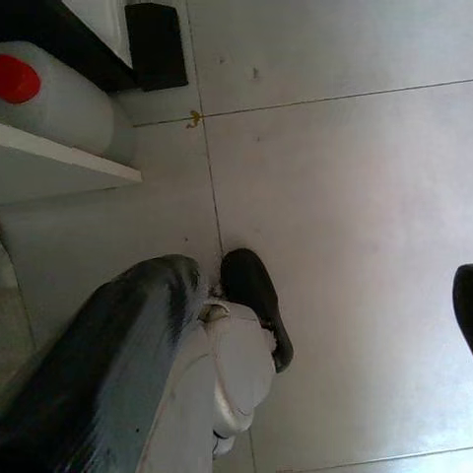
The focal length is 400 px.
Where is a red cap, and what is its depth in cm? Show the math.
Location: (36, 89)
Edge pixels: (1, 99), (20, 59)
Size in the image = √((20 − 1)² + (99 − 59)²) = 44 px
Real size ≈ 4.4 cm
Distance = focal length × real size / size in the image = 400 × 4.4 / 44 = 40.0 cm
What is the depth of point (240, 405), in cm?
30.2
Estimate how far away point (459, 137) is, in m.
0.631
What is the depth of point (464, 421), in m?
0.663
